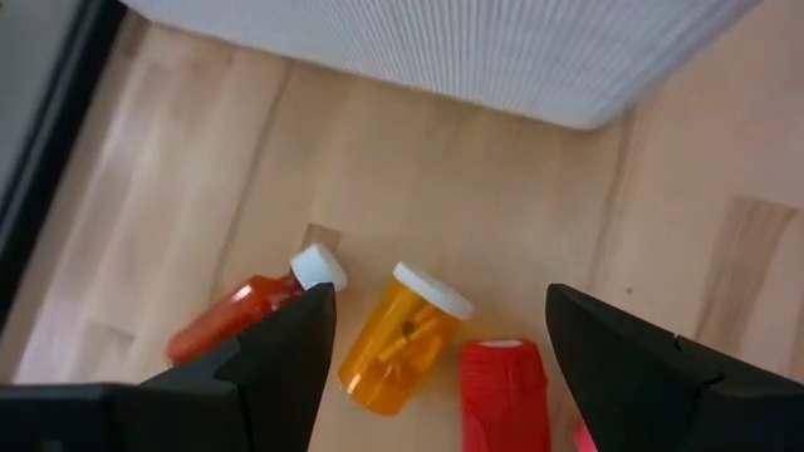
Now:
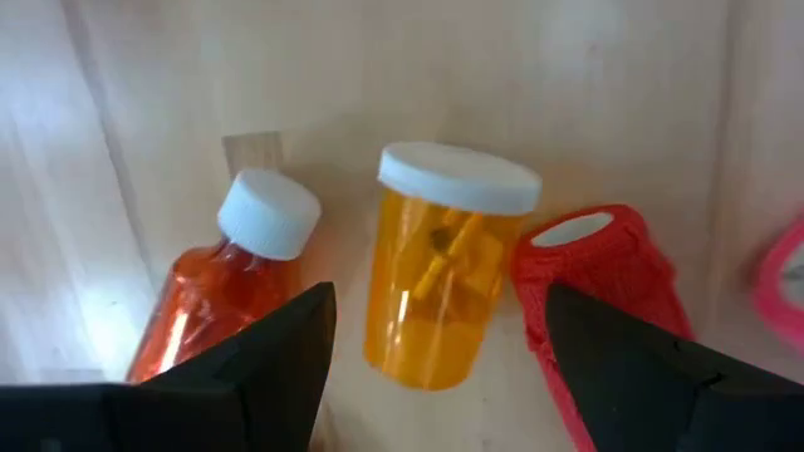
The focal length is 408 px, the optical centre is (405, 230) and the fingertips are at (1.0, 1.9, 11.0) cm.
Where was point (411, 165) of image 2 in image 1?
[413, 272]
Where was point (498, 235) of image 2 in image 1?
[441, 337]
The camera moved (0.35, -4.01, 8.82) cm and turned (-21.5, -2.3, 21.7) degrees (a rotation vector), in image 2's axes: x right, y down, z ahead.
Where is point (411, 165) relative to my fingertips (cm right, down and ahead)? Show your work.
In image 1: (413, 272)
Lens distortion: small
Corrected for the turn = (413, 272) rotated by (21.5, 2.3, -21.7) degrees = (416, 110)
Parallax in y = 110 - 165 = -55 px
Pixels from centre = 110 - 230 = -120 px
Depth = (focal length * move down - pixels from centre * move ahead) / parallax = (408 * (-4.01) - (-120) * 8.82) / (-55) = (-1636.08 - (-1058.4)) / (-55) = -577.68 / (-55) = 10.5 cm
Right of the camera = (x - centre x) * depth / focal length = (411 - 405) * 10.5 / 408 = 0.2 cm
Down from the camera = (y - centre y) * depth / focal length = (165 - 230) * 10.5 / 408 = -1.7 cm
Offset = (right, down, depth) - fingertips = (0.2, -1.7, 10.5) - (1.0, 1.9, 11.0) = (-0.8, -3.6, -0.5) cm
Is that point where the fingertips would close? no
